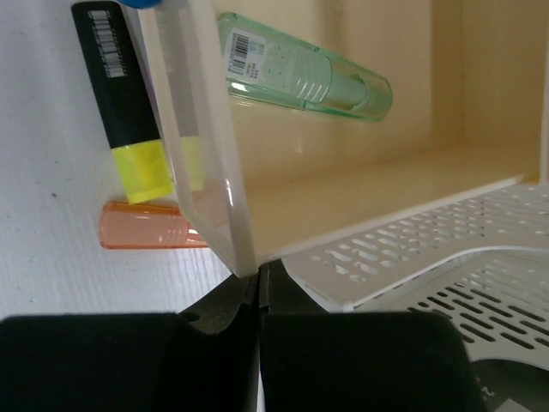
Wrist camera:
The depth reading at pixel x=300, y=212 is 10.2 cm.
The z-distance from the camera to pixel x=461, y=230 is 23.4 cm.
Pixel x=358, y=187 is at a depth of 12.3 cm.
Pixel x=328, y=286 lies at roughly 19.4 cm from the camera.
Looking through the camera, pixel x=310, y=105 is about 13.8 cm away.
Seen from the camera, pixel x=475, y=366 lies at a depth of 23.0 cm.
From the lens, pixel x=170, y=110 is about 11.4 cm away.
